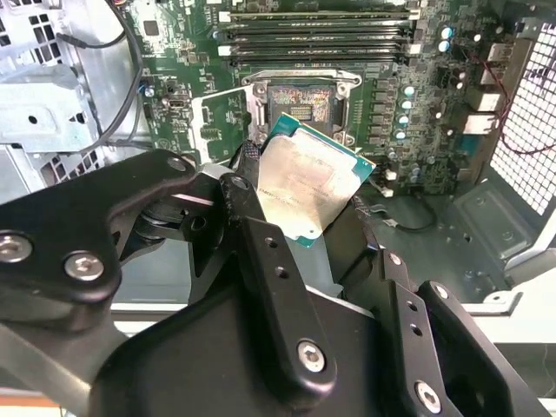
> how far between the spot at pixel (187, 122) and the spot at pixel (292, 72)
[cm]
10.6 cm
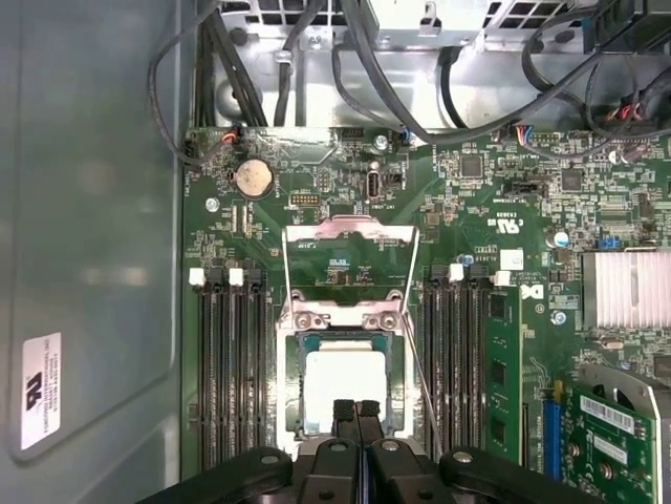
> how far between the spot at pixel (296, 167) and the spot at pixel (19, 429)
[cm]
16.9 cm
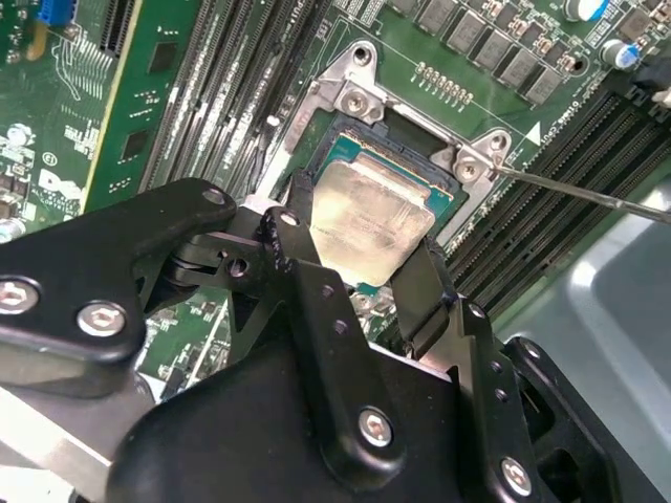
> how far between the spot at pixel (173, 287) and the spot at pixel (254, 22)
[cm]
8.4 cm
